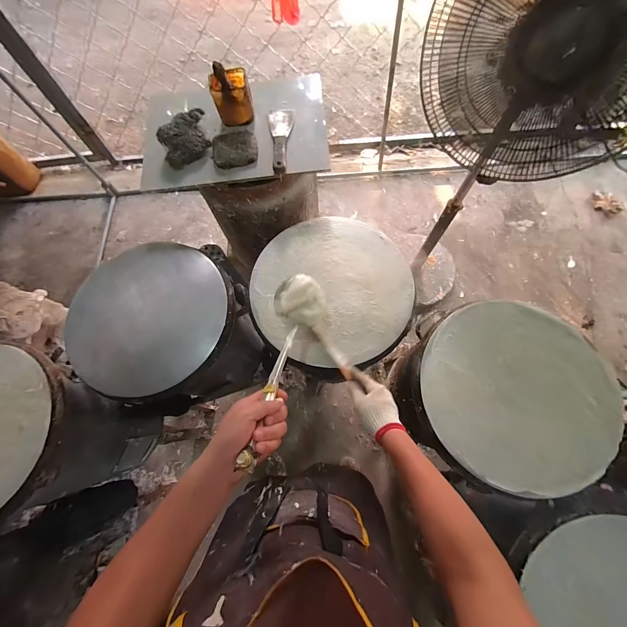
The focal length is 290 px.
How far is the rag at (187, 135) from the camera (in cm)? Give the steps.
Endpoints: (156, 132), (204, 113)
Physical span ≈ 13.3 cm
Span in pixels = √((204 − 156)² + (132 − 113)²) = 52 px
Depth = focal length × physical span ÷ span in pixels = 290 × 13.3 ÷ 52 = 74.2 cm
